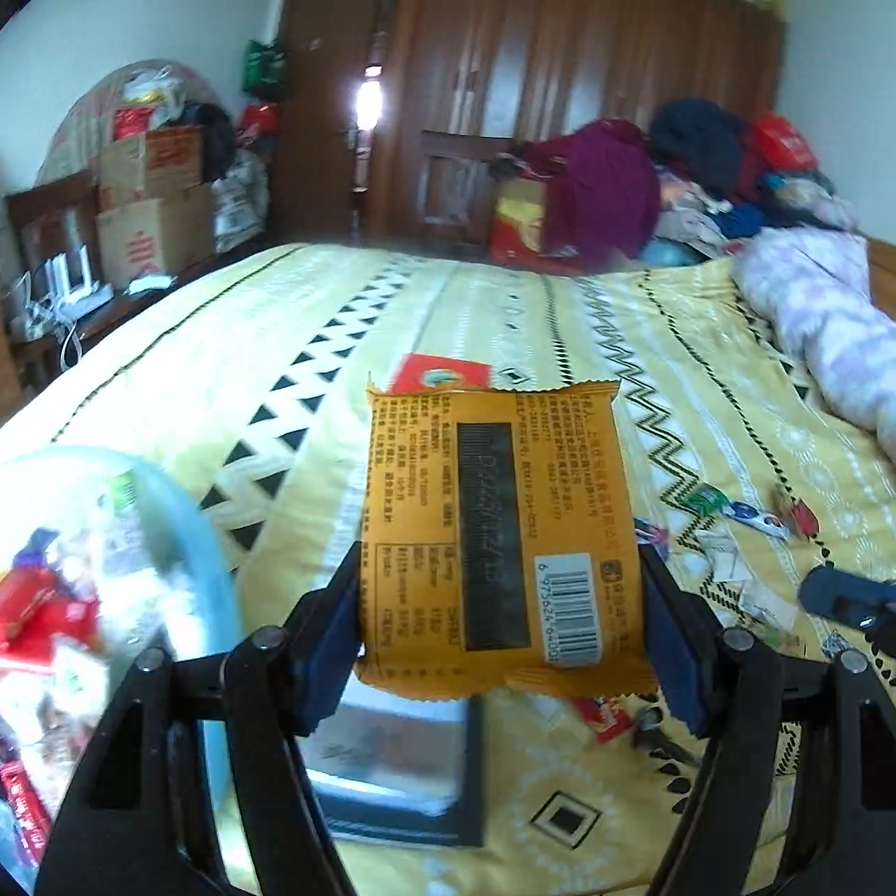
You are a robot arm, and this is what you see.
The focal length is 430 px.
Question: Am I right that the orange snack packet is wider than 10 cm?
Answer: No

Question: What's the depth of the yellow bedspread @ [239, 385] in this frame, in cm? Round it. Just the number.
Answer: 51

Question: i need the depth for the orange snack packet
Give it in cm. Round it. Just the number.
Answer: 10

